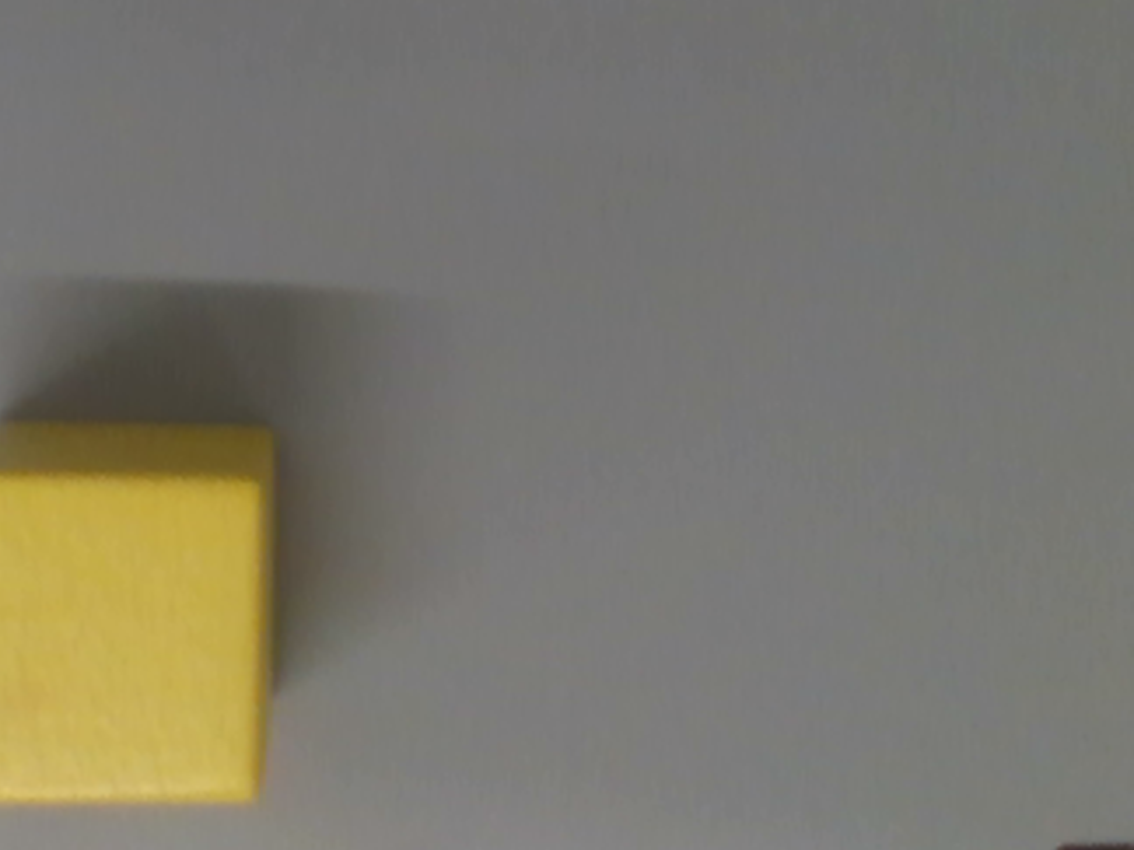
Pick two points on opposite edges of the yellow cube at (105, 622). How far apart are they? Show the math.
Physical size ≈ 5.4 cm
Endpoints: (105, 425), (105, 799)
Size in pixels = 799 - 425 = 374 px
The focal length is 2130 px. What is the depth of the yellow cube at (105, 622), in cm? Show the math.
Distance = focal length × physical size / size in pixels = 2130 × 5.4 / 374 = 30.8 cm
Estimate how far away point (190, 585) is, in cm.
28.6
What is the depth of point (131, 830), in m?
0.33
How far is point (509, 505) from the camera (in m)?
0.33
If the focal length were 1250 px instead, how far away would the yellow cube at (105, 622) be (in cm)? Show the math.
Distance = focal length × physical size / size in pixels = 1250 × 5.4 / 374 = 18.0 cm
